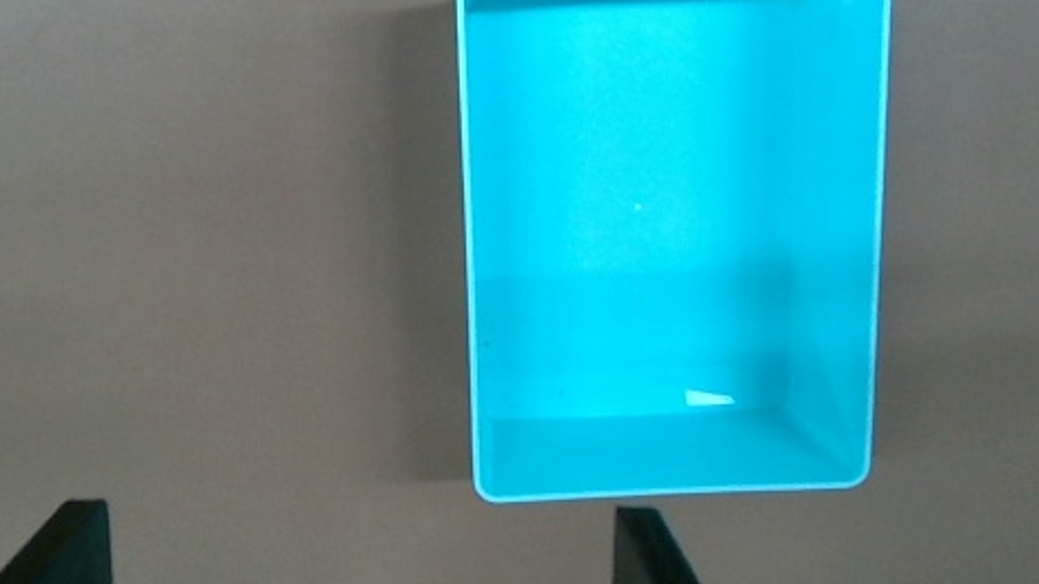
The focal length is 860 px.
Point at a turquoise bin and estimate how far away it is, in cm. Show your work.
Pixel: (676, 109)
Edge pixels: (467, 230), (880, 215)
Size in the image = sqrt((880 - 467)^2 + (230 - 215)^2) = 413 px
Physical size ≈ 25.2 cm
Distance from the camera = focal length * physical size / size in the image = 860 * 25.2 / 413 = 52.5 cm
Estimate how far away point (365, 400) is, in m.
0.606
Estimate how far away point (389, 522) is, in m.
0.618
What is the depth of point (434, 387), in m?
0.604
